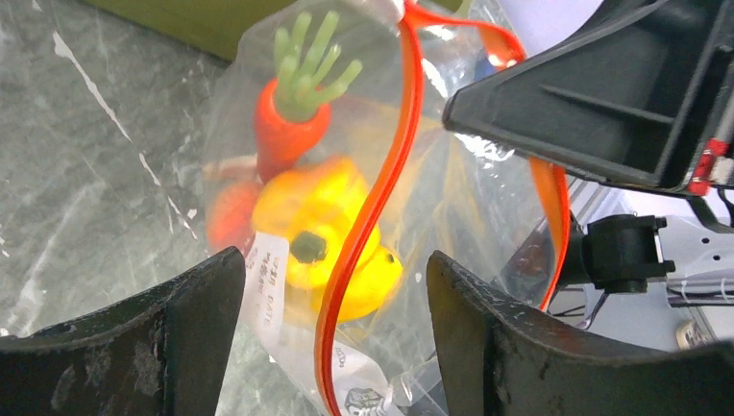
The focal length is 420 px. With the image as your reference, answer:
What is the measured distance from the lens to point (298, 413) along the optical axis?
35.3 centimetres

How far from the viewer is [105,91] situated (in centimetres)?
32.4

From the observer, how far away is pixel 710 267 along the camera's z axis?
1.341 feet

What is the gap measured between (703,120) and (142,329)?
0.18 metres

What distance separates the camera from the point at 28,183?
283mm

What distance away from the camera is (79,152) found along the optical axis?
30.5 cm

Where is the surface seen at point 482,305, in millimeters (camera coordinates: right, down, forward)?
(25, 21, 92)

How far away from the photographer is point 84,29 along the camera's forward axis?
0.32 metres

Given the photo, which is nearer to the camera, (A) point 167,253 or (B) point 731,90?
(B) point 731,90

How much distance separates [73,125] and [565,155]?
337 mm

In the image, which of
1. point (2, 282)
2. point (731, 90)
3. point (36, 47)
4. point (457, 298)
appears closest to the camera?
point (457, 298)

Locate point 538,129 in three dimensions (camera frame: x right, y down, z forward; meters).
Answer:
(0.065, -0.030, 0.160)

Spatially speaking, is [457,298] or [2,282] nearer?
[457,298]

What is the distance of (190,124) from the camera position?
35.6cm

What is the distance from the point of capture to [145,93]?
34.0cm

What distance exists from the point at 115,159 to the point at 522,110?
0.30 meters

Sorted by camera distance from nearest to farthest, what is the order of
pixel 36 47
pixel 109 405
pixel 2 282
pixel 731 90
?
pixel 109 405
pixel 731 90
pixel 2 282
pixel 36 47

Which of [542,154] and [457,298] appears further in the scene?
[542,154]

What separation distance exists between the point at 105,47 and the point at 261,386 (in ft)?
1.02

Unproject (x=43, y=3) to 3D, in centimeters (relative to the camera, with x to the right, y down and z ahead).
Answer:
(-25.5, -16.1, 31.3)

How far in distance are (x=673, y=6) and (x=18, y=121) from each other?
0.39 m

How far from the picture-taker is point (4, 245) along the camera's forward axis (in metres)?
0.27
